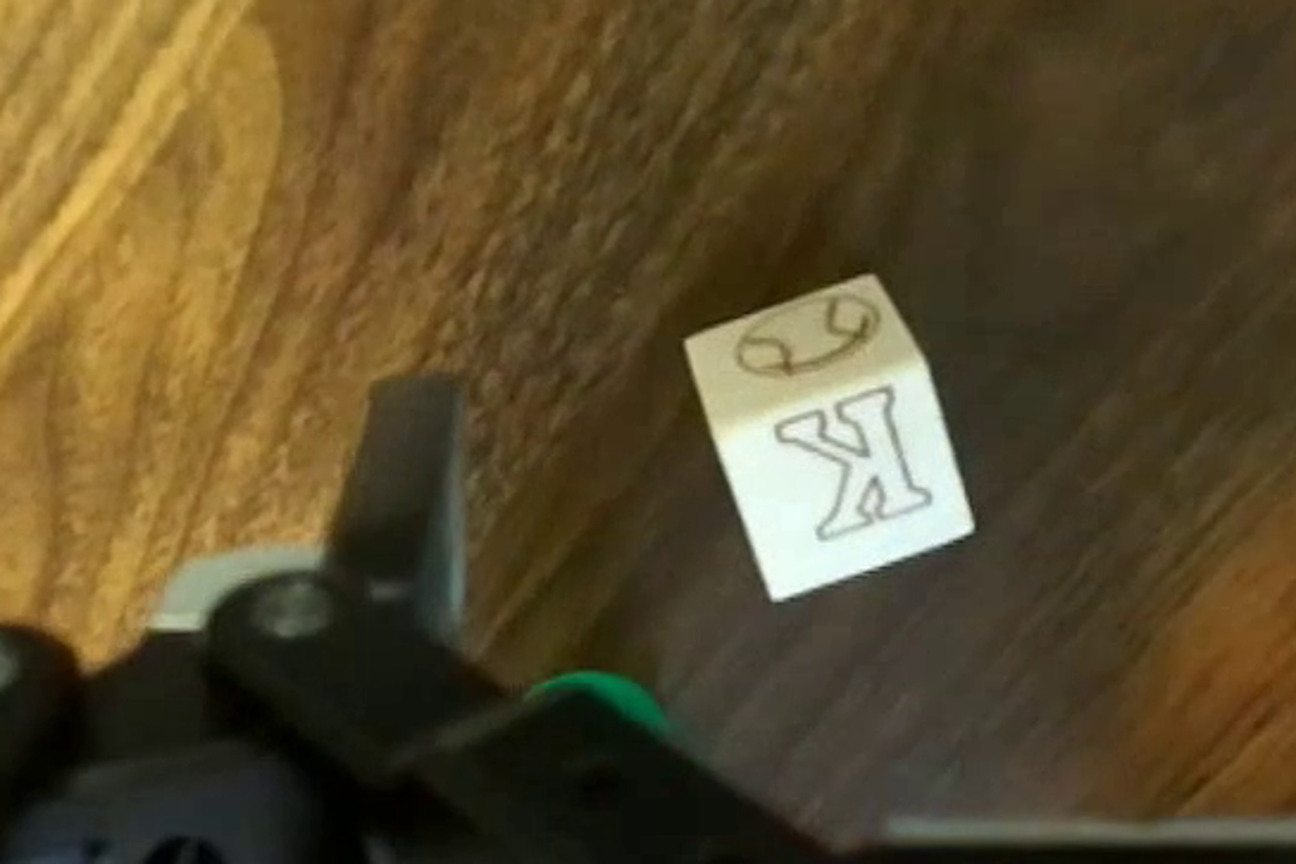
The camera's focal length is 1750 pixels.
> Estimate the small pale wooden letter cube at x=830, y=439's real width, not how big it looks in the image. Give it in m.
About 0.031m
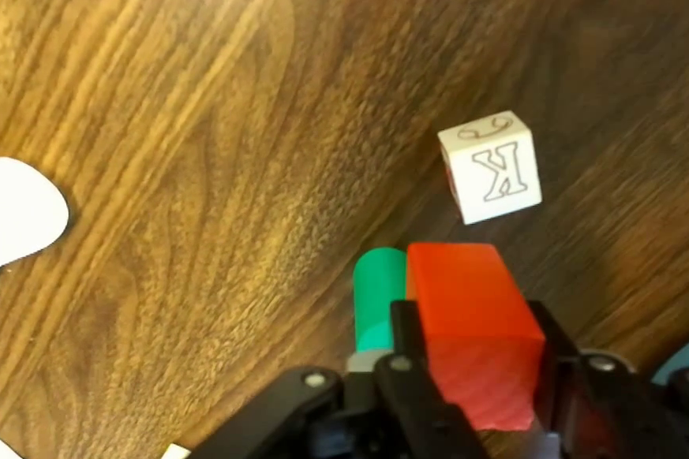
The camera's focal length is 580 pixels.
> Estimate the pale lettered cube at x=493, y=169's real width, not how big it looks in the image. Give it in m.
About 0.032m
